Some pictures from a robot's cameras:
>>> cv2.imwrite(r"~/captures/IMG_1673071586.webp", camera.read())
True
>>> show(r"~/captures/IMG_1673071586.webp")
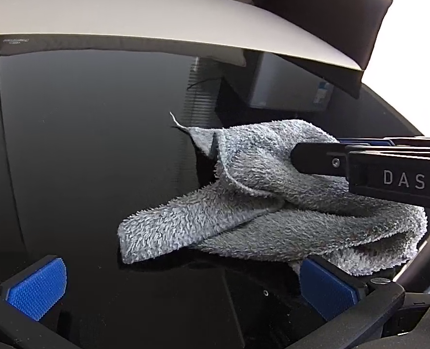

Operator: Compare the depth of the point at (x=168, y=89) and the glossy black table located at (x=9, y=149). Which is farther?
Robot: The point at (x=168, y=89)
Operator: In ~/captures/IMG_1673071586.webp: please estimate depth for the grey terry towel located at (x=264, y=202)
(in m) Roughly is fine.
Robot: About 0.21 m
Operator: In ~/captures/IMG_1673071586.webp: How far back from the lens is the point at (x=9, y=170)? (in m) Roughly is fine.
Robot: About 0.22 m
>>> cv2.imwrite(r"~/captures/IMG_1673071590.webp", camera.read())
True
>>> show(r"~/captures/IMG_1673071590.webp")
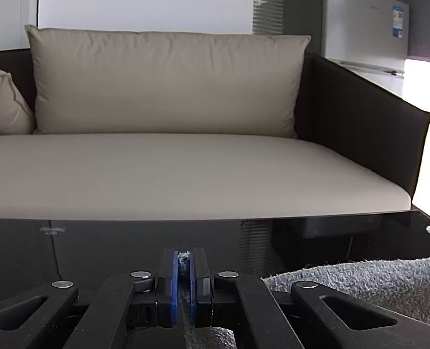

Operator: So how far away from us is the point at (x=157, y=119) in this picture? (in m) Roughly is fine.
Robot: About 1.17 m
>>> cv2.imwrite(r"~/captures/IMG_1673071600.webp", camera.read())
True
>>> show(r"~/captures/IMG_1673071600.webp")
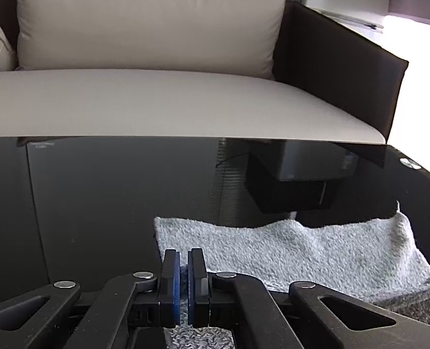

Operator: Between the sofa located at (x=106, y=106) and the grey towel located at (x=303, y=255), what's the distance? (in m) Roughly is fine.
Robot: About 0.57 m
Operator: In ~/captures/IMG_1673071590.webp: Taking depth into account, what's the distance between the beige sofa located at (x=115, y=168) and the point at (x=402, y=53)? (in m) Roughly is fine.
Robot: About 1.41 m
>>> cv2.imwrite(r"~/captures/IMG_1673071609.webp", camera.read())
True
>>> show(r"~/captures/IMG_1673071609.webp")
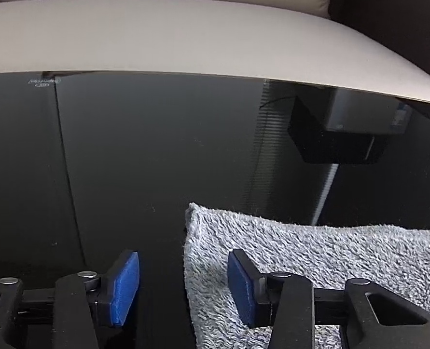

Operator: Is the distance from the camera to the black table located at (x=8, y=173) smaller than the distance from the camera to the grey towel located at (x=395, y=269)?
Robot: No
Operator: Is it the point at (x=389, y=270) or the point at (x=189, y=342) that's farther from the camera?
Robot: The point at (x=389, y=270)
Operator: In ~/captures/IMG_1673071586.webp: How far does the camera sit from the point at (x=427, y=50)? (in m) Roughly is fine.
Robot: About 1.27 m
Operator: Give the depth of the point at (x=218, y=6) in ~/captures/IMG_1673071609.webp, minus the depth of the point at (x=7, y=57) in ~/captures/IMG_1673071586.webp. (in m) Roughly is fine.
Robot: 0.52 m
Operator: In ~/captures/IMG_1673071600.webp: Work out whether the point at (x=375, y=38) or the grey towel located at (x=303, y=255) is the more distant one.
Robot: The point at (x=375, y=38)
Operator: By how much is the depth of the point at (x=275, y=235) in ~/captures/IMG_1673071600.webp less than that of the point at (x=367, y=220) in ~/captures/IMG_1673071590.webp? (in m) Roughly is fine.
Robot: 0.21 m
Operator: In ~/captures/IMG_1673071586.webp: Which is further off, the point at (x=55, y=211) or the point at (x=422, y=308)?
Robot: The point at (x=55, y=211)
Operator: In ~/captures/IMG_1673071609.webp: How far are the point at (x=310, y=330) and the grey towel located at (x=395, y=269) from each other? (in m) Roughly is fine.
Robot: About 0.14 m
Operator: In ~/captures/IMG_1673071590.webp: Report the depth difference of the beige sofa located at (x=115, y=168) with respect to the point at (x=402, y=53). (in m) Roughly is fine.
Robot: About -0.67 m
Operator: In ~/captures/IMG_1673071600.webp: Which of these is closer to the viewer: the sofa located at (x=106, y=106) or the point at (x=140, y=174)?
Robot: The point at (x=140, y=174)
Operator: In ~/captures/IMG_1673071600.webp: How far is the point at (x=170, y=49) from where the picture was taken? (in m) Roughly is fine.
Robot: About 1.16 m
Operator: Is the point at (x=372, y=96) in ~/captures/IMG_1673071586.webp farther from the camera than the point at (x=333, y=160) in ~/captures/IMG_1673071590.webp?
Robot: No
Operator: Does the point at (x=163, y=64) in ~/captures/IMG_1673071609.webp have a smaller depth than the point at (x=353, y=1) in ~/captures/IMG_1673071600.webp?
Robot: Yes
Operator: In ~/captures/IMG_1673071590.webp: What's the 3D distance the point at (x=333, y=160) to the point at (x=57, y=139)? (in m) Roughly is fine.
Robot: About 0.82 m
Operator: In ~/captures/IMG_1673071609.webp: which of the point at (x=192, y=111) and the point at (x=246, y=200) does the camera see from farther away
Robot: The point at (x=192, y=111)
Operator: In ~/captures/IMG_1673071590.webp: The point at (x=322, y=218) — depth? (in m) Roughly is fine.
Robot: About 0.54 m
